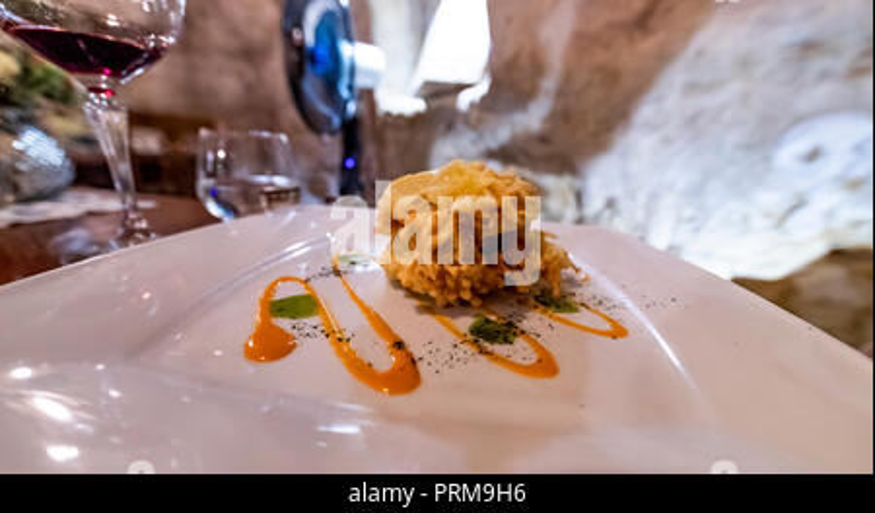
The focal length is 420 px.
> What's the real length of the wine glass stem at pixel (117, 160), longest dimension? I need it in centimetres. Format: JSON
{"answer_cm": 9.5}
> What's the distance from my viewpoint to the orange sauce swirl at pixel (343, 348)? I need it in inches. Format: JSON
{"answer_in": 5.5}
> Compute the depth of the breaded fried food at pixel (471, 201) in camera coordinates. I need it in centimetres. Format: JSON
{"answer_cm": 17.0}
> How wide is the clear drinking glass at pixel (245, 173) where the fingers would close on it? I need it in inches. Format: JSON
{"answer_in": 3.0}
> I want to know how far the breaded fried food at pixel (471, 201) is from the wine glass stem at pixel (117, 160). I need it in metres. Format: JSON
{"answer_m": 0.235}
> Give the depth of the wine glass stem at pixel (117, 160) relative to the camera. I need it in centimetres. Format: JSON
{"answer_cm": 26.2}
